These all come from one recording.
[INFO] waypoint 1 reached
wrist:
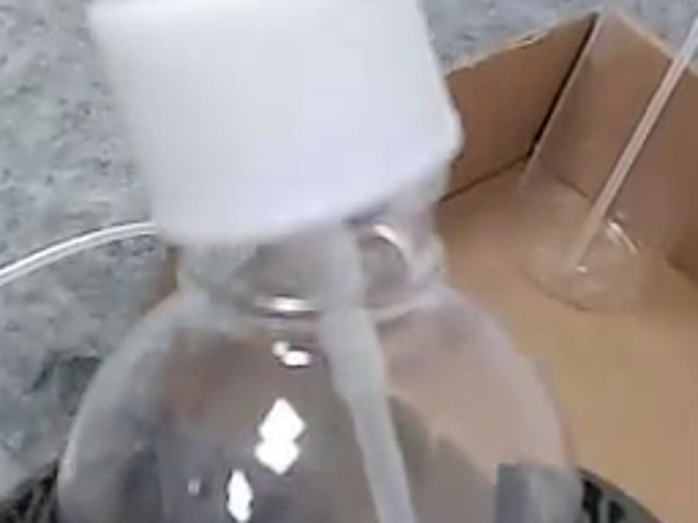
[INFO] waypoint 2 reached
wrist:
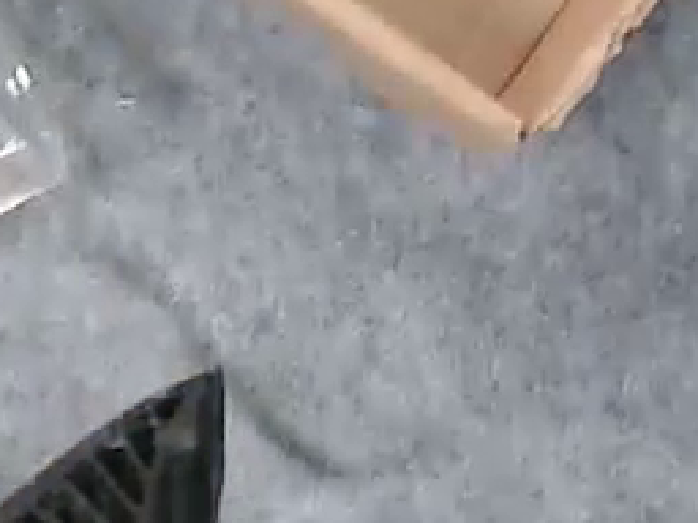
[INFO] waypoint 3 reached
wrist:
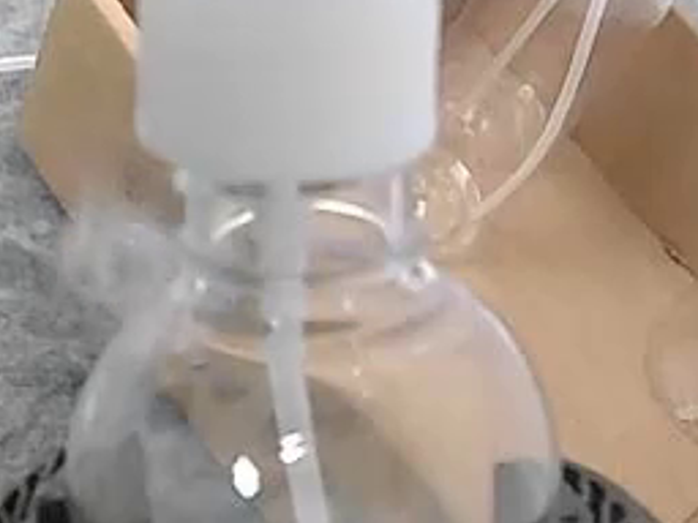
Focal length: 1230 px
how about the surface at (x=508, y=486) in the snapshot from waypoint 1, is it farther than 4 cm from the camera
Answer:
yes
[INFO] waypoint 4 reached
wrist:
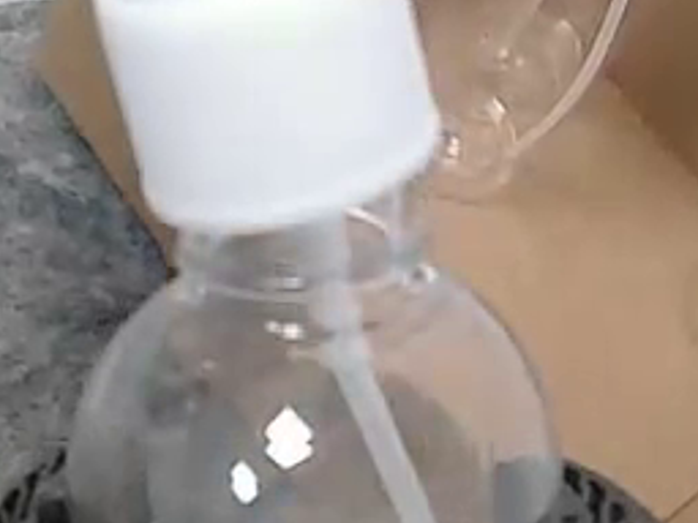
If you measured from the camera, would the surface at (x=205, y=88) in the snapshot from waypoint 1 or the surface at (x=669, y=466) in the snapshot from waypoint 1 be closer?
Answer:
the surface at (x=205, y=88) in the snapshot from waypoint 1
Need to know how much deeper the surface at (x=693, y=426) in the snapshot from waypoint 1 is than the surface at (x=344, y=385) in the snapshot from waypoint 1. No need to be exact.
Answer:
31 cm
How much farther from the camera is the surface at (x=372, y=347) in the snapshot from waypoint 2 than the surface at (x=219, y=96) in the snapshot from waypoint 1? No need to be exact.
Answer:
16 cm
